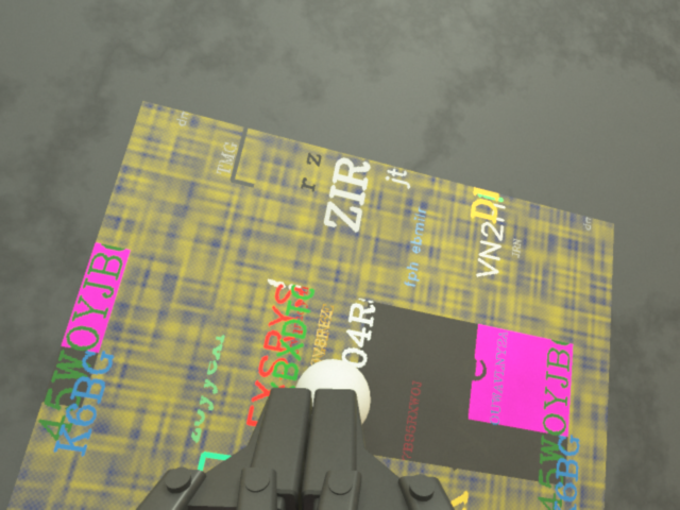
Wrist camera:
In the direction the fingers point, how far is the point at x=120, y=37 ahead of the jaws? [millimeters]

Roughly 232mm

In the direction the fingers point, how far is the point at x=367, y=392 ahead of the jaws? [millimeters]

Roughly 101mm

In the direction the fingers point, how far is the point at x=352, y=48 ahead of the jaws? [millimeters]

Roughly 270mm

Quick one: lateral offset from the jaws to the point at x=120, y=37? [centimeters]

15cm left

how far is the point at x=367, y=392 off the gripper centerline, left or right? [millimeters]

18mm right

